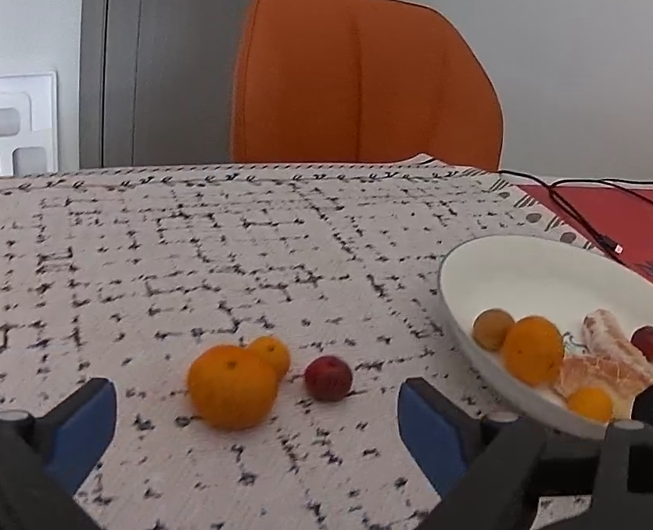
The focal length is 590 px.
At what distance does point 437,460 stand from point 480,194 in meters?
0.488

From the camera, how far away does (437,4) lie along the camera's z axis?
145.7 cm

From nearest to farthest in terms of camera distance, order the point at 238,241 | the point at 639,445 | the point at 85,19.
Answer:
the point at 639,445 → the point at 238,241 → the point at 85,19

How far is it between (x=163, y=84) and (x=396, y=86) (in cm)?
96.9

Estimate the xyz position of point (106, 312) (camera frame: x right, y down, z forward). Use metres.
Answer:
(-0.128, 0.028, 0.323)

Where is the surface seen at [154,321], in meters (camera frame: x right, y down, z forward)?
(-0.098, 0.033, 0.321)

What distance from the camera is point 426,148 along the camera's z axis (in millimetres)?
929

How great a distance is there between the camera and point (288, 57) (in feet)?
2.469

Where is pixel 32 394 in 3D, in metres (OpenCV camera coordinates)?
(-0.142, 0.065, 0.255)

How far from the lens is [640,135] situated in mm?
963

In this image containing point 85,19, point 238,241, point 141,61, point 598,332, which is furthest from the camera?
point 141,61

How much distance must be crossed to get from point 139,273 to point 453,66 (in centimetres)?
71.6

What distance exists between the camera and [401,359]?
0.340 m

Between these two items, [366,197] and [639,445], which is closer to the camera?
[639,445]

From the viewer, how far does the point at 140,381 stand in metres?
0.281

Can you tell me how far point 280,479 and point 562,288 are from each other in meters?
0.271

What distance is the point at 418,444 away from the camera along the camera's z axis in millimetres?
125

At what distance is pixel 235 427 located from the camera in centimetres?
26.6

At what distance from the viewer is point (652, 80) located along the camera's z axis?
91.6 centimetres

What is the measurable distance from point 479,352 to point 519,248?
0.491 feet

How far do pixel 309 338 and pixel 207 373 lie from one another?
9.0 cm

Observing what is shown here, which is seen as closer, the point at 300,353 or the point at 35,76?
the point at 300,353

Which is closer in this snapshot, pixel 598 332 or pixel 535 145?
pixel 598 332
